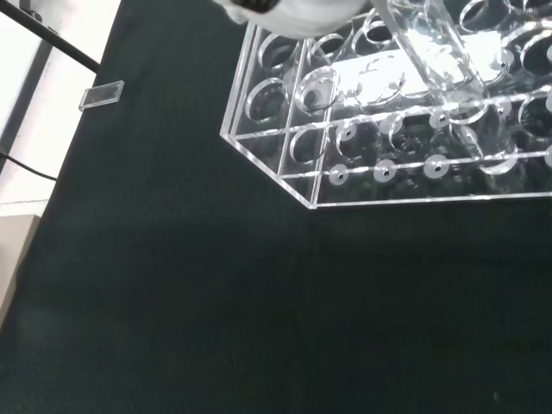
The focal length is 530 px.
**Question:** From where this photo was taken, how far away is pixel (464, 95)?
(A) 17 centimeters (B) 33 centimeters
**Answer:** (A)

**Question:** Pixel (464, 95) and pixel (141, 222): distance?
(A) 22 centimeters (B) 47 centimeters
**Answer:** (A)

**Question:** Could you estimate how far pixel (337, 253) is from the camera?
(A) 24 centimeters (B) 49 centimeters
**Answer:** (A)

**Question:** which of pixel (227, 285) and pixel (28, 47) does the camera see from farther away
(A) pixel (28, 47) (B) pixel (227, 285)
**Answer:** (A)

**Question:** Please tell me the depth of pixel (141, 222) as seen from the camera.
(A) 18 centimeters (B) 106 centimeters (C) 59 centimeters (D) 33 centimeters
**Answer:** (D)

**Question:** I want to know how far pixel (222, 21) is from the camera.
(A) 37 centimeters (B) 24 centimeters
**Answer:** (A)

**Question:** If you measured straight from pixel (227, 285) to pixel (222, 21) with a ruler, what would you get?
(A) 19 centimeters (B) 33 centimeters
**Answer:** (A)

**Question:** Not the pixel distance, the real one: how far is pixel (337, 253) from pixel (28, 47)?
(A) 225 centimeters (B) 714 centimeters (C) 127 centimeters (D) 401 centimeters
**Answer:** (A)

